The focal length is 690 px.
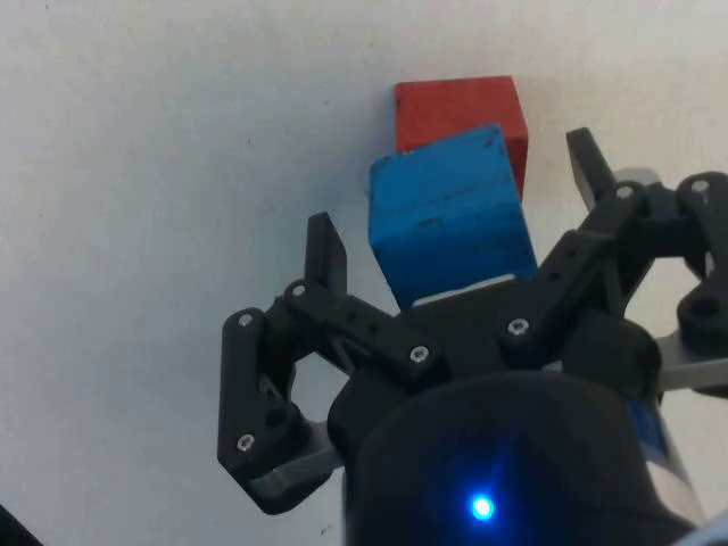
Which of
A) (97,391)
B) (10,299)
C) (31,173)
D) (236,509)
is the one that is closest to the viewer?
(31,173)

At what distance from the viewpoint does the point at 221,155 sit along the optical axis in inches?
12.41

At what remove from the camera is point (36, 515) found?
526 millimetres

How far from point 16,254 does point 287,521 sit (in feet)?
0.931

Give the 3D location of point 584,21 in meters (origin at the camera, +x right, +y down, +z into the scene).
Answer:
(0.085, -0.103, 0.272)

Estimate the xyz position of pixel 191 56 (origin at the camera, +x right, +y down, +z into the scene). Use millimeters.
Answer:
(-71, -94, 285)

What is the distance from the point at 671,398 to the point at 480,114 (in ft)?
0.827

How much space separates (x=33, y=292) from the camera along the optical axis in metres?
0.375

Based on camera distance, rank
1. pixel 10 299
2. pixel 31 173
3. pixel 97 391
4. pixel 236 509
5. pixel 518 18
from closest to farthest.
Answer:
pixel 518 18
pixel 31 173
pixel 10 299
pixel 97 391
pixel 236 509

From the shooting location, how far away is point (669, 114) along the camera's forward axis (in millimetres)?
299

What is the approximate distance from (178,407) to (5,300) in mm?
119

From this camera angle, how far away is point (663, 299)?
1.217 ft

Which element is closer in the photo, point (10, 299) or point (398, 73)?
point (398, 73)

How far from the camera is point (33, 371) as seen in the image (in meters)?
0.417

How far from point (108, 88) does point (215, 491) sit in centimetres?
31.0

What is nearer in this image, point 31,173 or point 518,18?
point 518,18

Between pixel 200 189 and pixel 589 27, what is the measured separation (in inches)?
7.22

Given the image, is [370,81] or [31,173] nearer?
[370,81]

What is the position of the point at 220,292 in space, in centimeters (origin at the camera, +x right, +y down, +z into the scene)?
(-7.9, 0.4, 37.2)

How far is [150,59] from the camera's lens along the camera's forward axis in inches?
11.26

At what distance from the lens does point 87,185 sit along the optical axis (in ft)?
1.077

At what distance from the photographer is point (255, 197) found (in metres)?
0.330

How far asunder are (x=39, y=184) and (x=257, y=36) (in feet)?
0.434
